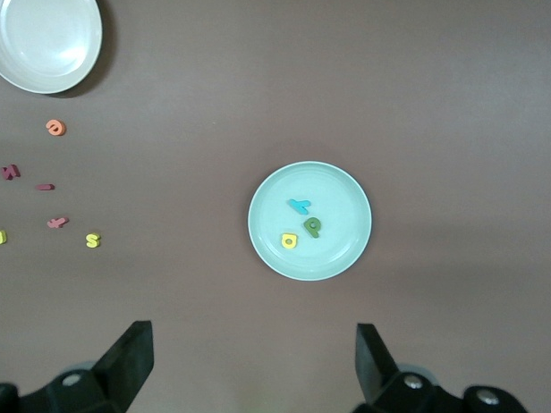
which of the surface at <394, 91> and the surface at <29, 342> does the camera see from farther away
surface at <29, 342>
Guess how far the surface at <231, 78> is from the lens. I need it in centimeters. Just the number.
54.8
For the log: distance between the surface at <455, 329> and the surface at <231, 78>, in centimeters? Just the number.
57.5
